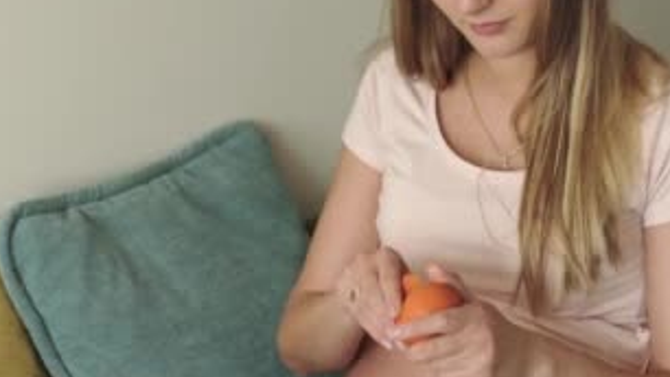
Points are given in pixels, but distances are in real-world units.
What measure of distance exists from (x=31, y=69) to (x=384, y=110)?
41cm

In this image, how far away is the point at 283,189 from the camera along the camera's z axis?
1.42 m

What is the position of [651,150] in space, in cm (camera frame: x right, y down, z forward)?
(31, -4, 108)

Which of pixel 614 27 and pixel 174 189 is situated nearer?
pixel 614 27

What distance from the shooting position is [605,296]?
3.76ft

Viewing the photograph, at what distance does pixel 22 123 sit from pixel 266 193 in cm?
31

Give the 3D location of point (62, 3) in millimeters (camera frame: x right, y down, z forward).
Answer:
(-315, -214, 1260)

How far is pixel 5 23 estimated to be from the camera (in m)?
1.22

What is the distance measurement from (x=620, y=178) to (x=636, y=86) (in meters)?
0.10

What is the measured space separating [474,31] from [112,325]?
1.68ft

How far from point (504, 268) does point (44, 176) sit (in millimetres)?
552

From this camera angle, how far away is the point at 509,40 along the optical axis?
1.06 metres

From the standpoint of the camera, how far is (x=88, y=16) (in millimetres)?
1284

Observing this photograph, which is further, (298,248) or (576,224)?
(298,248)

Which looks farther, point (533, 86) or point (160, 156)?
point (160, 156)

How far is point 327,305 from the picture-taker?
1.18 metres

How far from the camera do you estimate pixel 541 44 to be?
3.59ft

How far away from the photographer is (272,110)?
4.85 ft

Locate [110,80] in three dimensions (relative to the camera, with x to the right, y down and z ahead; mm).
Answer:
(-271, -131, 1321)

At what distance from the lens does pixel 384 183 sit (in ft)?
4.10

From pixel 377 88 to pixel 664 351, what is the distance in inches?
16.8
